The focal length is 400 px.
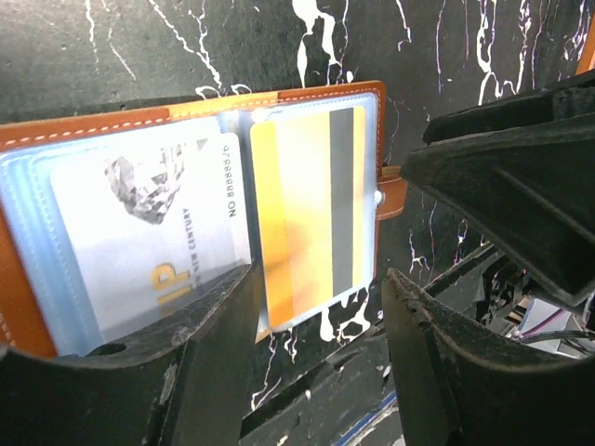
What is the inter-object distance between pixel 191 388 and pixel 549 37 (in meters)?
0.337

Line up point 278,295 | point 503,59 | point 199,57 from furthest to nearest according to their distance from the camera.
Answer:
1. point 503,59
2. point 278,295
3. point 199,57

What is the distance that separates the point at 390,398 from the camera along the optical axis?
288mm

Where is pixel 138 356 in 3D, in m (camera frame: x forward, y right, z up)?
(0.071, -0.027, -0.023)

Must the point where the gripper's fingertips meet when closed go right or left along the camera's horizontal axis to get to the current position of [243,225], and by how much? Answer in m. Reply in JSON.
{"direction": "left", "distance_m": 0.027}

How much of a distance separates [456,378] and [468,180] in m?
0.101

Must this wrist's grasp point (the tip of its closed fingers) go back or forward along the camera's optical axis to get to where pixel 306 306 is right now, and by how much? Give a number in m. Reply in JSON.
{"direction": "forward", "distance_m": 0.036}

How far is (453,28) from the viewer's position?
0.206m

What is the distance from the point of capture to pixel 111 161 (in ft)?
0.365

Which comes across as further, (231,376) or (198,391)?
(231,376)

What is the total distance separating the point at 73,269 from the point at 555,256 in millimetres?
156

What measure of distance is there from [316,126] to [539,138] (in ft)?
0.255

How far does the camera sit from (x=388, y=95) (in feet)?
0.621

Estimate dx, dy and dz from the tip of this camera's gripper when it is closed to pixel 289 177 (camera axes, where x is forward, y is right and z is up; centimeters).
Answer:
(0.5, -1.1, 3.6)

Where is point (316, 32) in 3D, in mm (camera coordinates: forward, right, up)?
(154, 8, 73)

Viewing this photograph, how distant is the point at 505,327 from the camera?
0.413m

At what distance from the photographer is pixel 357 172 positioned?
176 millimetres

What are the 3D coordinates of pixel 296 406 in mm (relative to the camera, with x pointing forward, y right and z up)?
(222, 0, -102)

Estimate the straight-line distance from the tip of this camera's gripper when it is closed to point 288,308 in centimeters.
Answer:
3.6

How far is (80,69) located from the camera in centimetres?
11.0

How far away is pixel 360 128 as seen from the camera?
169 mm

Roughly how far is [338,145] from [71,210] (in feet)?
0.324

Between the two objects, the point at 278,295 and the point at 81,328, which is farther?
the point at 278,295

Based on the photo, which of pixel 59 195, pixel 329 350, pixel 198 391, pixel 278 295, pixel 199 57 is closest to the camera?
pixel 198 391

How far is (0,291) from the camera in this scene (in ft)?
0.342

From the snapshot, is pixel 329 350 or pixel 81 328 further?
pixel 329 350

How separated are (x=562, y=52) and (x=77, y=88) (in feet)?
1.143
